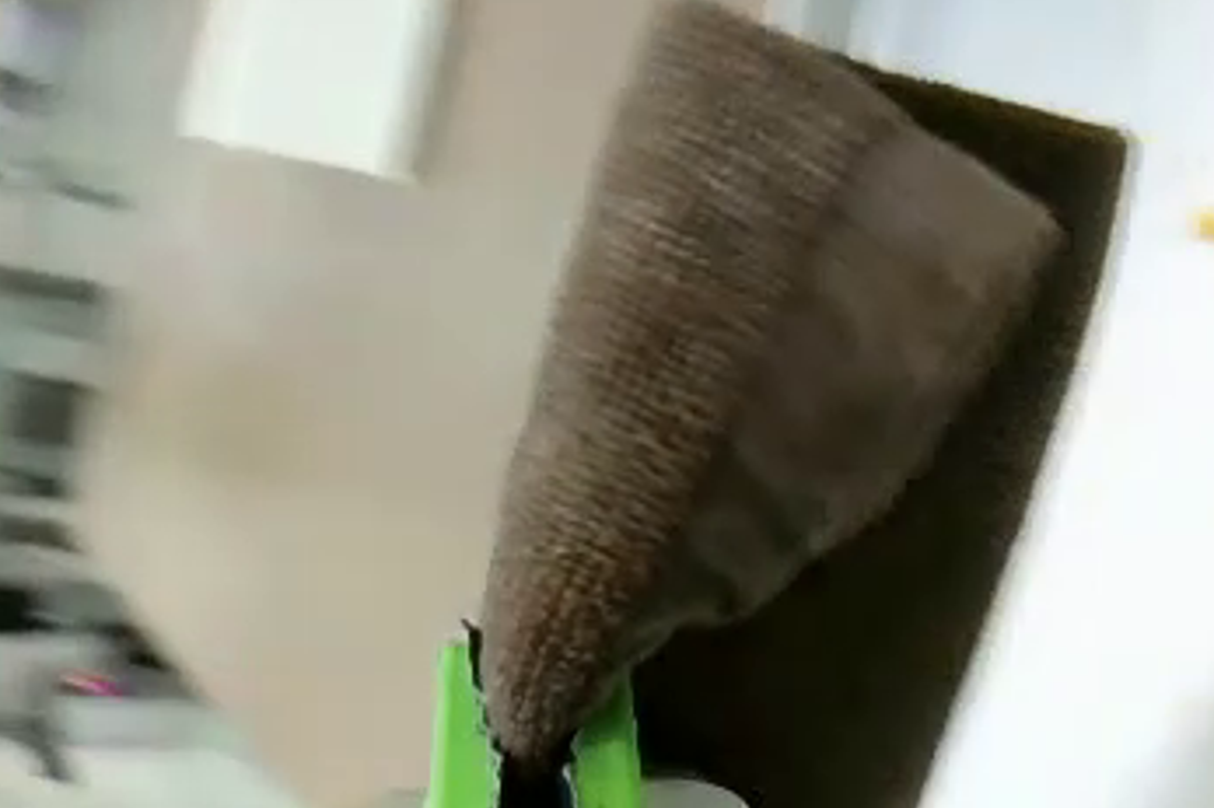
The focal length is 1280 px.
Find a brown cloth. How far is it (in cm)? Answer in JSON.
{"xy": [802, 278], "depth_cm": 11.7}
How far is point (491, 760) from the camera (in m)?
0.120
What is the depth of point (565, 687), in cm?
11.9
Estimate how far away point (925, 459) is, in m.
0.131
